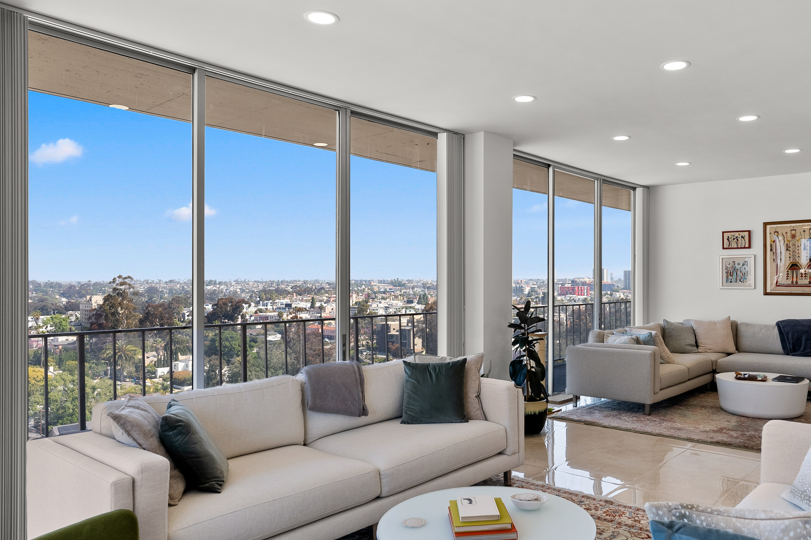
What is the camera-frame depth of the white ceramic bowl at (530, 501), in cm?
256.6
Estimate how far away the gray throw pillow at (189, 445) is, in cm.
259.6
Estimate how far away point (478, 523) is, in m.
2.285
